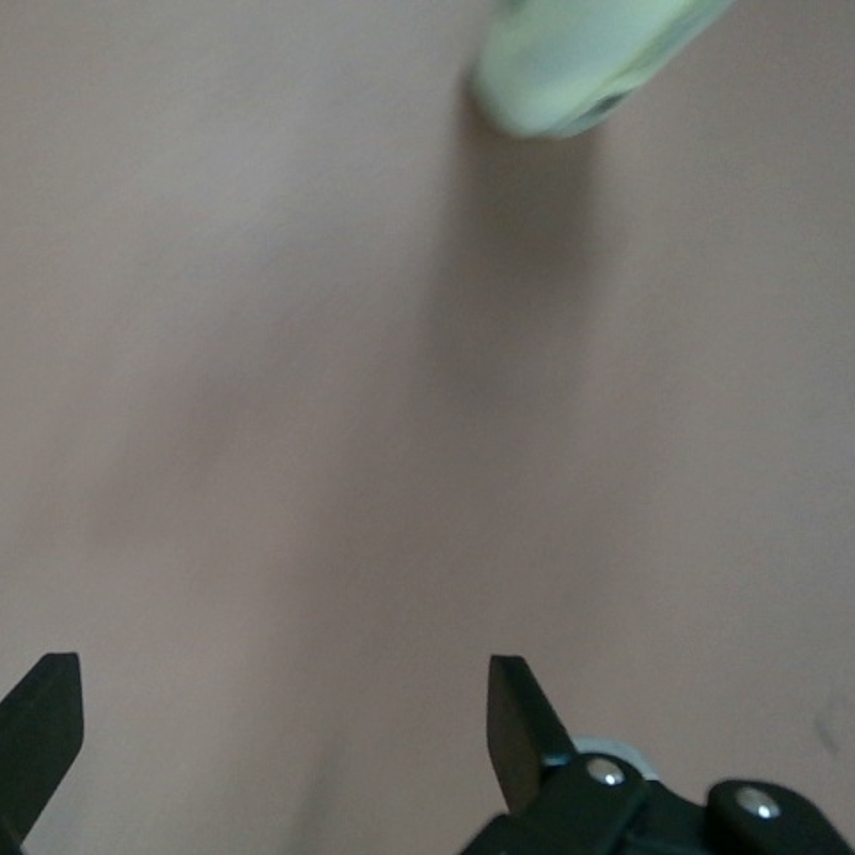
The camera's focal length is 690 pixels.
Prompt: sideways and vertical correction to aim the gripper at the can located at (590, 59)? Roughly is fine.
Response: Right by 0.11 metres / up by 0.19 metres.

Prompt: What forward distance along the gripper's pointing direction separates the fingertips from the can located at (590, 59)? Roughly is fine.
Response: ~0.10 metres.

